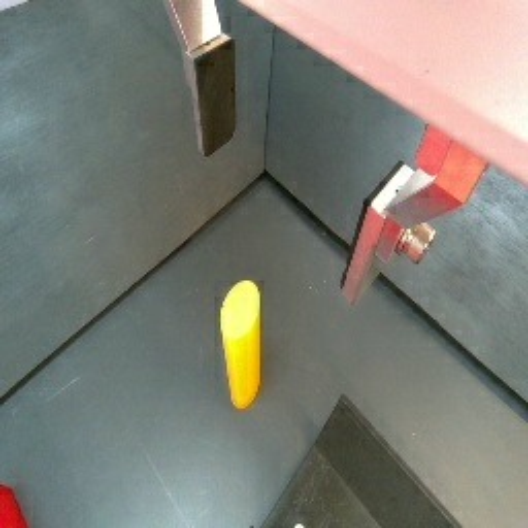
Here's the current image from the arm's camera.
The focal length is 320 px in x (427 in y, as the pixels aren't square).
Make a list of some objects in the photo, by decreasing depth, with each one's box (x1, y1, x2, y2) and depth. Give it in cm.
black plastic tray: [264, 396, 460, 528], 24.5 cm
yellow cylinder: [221, 280, 260, 408], 20.8 cm

